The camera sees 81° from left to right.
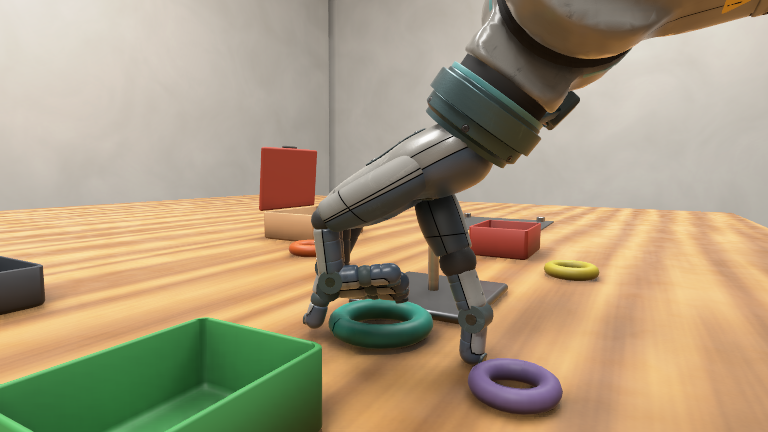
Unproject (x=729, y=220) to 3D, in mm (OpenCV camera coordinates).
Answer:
(835, 11, 1097)

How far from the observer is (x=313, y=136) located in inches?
125.48

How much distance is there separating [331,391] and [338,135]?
3.180m

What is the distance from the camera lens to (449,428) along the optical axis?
0.207m

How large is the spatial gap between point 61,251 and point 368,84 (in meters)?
2.742

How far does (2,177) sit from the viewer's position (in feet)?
5.343

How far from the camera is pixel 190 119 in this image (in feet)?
7.549

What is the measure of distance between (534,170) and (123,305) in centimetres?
258.0

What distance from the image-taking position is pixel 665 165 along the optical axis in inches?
93.36

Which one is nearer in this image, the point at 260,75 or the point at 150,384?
the point at 150,384

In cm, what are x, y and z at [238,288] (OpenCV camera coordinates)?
(-14.3, 7.1, 44.5)

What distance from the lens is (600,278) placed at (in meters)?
0.497

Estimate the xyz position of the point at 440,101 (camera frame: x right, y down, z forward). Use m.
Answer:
(0.029, -0.058, 0.231)

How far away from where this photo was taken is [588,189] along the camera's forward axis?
255.8 centimetres

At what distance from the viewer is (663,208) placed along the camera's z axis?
2392 mm

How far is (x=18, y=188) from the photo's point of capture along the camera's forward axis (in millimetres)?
1673

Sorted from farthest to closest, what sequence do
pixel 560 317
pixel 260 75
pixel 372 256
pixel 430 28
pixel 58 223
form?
pixel 430 28, pixel 260 75, pixel 58 223, pixel 372 256, pixel 560 317

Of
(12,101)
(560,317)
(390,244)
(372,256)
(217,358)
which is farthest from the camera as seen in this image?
(12,101)

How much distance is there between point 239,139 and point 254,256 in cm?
214.7

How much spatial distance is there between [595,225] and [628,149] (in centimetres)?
174.5

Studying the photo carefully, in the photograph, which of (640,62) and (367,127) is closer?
(640,62)

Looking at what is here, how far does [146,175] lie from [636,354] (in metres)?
2.233

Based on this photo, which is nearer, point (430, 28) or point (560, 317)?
point (560, 317)
